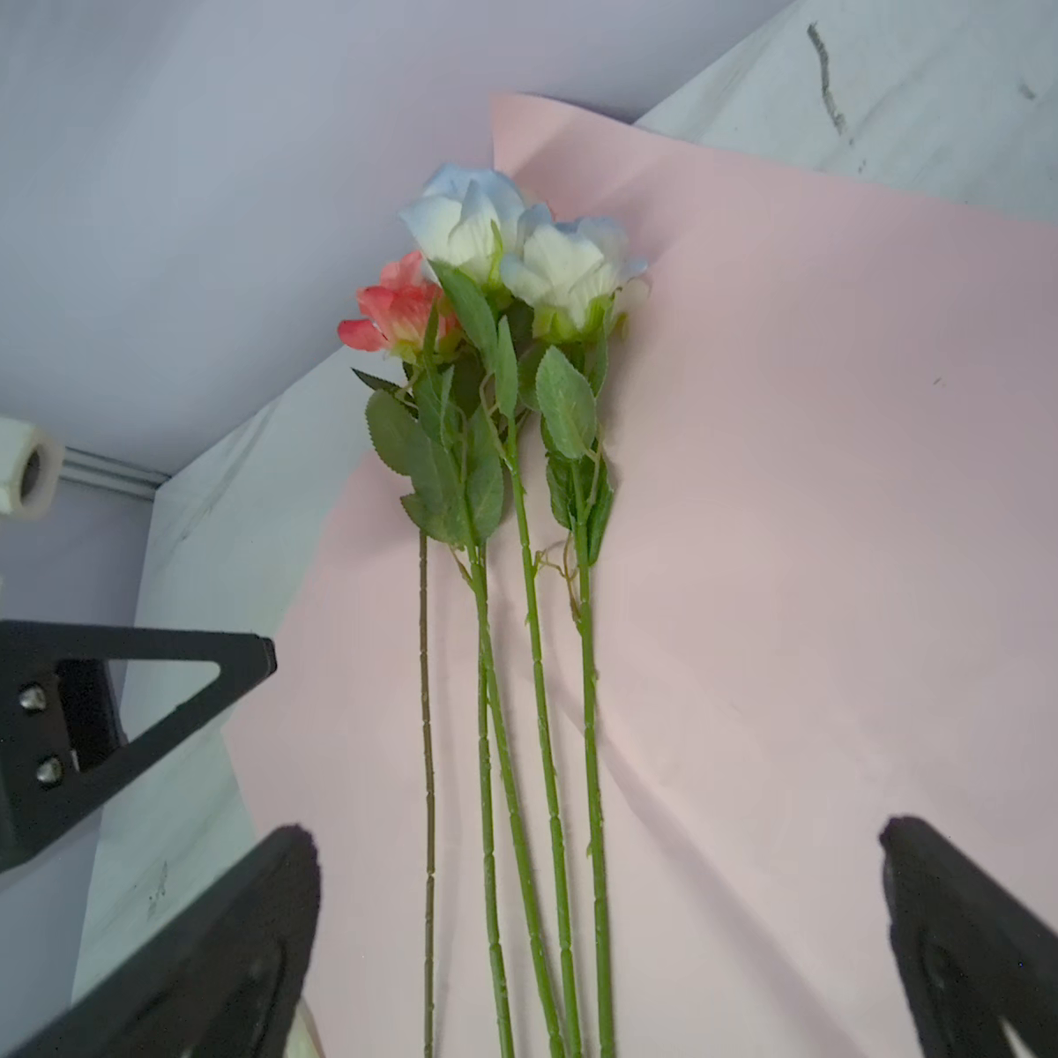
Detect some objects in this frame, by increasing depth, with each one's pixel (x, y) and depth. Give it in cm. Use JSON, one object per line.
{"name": "white artificial flower", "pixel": [463, 219], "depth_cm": 29.5}
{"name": "white artificial flower", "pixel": [563, 270], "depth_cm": 29.5}
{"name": "red artificial flower", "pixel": [397, 310], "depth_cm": 32.7}

